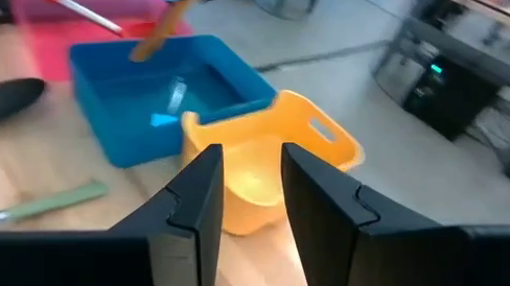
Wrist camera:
Query: I'm aiming for the green handle at (71, 197): left or right from here?
Result: left
Query: With 0.5 m more along my pointing direction, would I still be short of the orange bin at (252, 135)? (yes/no)
Result: no
Query: you need to point at the green handle at (71, 197) - up or down in your camera picture?
Result: down
Query: What's the z-distance of the green handle at (71, 197) from the camera? Give it in m. Digits only.
Result: 0.345
